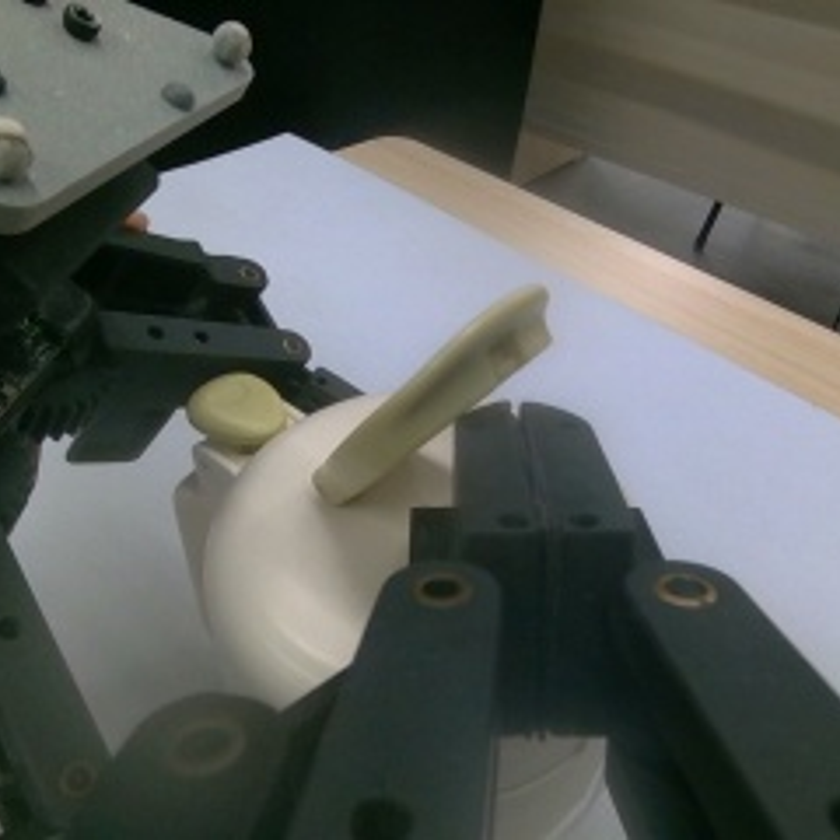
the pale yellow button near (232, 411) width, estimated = 2.0 cm
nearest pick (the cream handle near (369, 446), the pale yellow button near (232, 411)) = the cream handle
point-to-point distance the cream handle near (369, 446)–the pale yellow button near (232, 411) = 4.5 cm
